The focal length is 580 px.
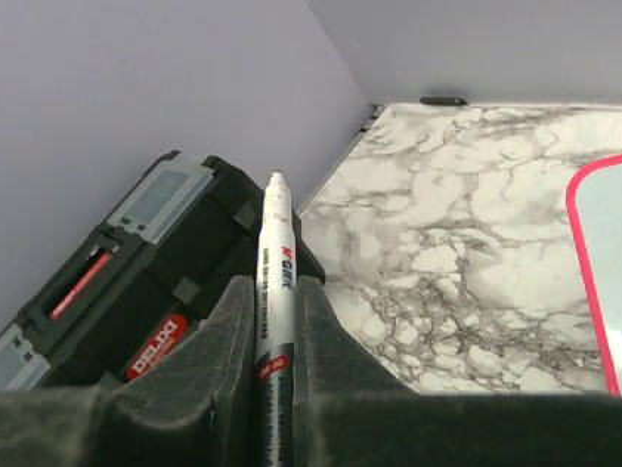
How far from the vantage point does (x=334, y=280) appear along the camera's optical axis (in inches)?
28.65

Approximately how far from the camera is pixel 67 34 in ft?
2.194

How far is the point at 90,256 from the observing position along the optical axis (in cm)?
65.9

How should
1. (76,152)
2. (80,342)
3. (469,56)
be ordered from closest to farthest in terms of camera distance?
1. (80,342)
2. (76,152)
3. (469,56)

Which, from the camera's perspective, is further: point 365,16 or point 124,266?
point 365,16

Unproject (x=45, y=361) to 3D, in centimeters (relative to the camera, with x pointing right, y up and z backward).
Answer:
(-25.6, -12.3, -55.7)

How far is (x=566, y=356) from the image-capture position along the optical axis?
502mm

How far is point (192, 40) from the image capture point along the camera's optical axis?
768 millimetres

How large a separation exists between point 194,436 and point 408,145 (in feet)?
2.682

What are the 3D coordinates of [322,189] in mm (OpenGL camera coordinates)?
(17, 66, -875)

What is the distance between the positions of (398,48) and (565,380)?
0.526 meters

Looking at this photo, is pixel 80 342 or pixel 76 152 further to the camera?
pixel 76 152

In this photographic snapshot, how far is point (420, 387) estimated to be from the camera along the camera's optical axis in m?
0.562

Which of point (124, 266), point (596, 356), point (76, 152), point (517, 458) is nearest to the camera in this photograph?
point (517, 458)

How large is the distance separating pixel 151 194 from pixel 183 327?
6.71 inches

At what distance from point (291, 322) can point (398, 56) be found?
2.618ft

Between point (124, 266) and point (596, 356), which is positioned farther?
point (124, 266)

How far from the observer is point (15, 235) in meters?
0.677

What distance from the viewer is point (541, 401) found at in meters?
0.036

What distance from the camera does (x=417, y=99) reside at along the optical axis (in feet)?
2.946

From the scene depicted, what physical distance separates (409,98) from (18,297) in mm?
625

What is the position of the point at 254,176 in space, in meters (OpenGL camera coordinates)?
(-0.085, 0.086, -0.871)

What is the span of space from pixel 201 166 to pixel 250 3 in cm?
30.3
